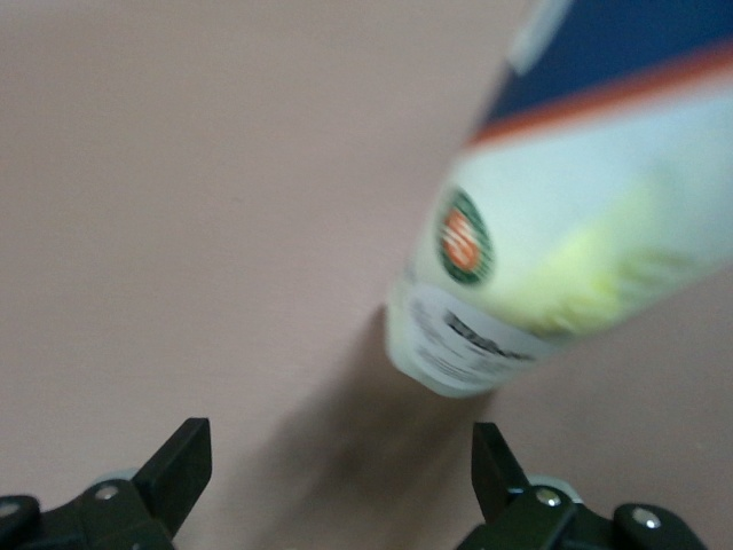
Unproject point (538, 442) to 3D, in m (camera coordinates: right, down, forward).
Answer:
(0.086, 0.083, 0.225)

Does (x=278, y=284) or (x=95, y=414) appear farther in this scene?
(x=278, y=284)

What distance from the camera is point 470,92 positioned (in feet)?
1.079

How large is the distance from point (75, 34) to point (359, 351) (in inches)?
10.84

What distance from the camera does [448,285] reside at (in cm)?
14.4

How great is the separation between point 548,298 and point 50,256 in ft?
0.766

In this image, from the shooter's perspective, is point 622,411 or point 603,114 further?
point 622,411

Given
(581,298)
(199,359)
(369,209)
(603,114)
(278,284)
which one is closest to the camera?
(603,114)

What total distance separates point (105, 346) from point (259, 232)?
0.095m

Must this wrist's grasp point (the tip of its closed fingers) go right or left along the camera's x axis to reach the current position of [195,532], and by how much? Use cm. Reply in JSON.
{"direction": "left", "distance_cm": 6.2}

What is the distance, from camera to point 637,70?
0.077 metres

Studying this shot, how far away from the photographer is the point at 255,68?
0.300m

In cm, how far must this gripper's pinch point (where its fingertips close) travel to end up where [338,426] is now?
4.8

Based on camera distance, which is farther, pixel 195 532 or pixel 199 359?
pixel 199 359

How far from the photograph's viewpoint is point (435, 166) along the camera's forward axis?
0.292 metres

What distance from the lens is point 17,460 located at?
18.3 cm

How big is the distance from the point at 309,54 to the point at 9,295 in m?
0.237

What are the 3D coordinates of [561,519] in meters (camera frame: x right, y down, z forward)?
(0.043, 0.053, 0.098)

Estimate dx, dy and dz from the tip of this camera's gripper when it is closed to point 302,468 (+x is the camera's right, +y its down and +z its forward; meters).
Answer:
(-0.020, 0.023, 0.037)

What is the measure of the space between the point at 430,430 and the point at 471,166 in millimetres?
143

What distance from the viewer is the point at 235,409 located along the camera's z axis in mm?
206

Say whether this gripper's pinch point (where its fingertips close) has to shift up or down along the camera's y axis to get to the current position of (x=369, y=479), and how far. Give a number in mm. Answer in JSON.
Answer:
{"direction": "down", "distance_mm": 30}

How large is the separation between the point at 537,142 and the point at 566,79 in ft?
0.045

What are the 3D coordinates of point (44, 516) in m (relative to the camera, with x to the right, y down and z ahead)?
(-0.075, 0.054, 0.101)

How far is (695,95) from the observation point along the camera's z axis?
0.072 metres

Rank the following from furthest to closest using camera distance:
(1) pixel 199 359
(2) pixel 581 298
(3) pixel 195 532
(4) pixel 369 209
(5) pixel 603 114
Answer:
(4) pixel 369 209 > (1) pixel 199 359 > (3) pixel 195 532 > (2) pixel 581 298 > (5) pixel 603 114

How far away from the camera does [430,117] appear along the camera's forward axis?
1.018 ft
